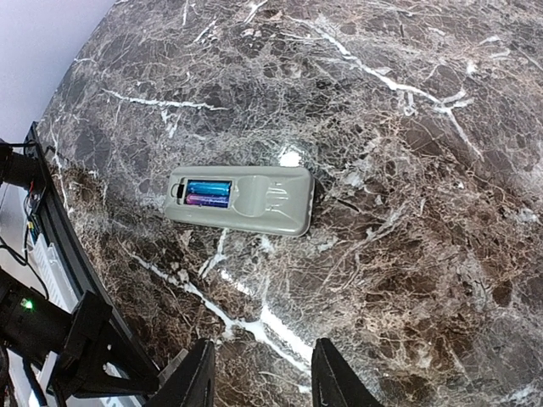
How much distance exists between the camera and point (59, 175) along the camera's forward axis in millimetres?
405

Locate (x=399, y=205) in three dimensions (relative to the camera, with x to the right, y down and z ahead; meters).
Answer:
(0.092, 0.001, 0.182)

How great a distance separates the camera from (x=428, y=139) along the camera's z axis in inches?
7.12

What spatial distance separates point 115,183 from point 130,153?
40 mm

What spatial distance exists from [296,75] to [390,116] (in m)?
0.093

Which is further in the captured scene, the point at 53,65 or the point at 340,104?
the point at 53,65

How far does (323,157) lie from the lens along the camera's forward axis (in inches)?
8.41

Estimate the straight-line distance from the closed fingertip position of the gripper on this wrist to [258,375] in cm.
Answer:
13.2

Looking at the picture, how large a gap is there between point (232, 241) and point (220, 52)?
0.205m

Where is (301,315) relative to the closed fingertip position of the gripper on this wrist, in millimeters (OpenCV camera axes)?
(27, 28, 102)

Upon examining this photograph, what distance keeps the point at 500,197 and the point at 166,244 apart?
0.912ft

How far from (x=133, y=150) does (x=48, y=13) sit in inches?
19.56

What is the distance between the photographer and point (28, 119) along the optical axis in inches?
20.93

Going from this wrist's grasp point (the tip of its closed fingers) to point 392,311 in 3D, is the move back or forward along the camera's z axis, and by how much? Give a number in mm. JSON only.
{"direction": "forward", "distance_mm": 76}

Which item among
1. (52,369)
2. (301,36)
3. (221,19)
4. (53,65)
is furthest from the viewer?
(53,65)

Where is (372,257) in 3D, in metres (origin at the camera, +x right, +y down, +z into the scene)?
(0.073, 0.036, 0.184)

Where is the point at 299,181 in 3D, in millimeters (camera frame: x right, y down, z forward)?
(24, -15, 198)

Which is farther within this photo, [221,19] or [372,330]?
[221,19]

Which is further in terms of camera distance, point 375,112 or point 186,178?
point 186,178

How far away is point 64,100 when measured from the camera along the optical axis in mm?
475

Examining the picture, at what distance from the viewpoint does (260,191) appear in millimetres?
206

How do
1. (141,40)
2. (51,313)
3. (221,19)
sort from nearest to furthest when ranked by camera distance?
1. (51,313)
2. (221,19)
3. (141,40)

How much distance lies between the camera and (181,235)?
0.258 m

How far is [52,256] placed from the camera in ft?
1.184

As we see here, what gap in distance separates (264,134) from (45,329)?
0.238 m

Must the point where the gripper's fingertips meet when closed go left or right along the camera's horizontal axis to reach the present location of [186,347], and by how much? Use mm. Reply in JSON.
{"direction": "left", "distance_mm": 69}

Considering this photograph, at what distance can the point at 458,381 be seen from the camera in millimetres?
137
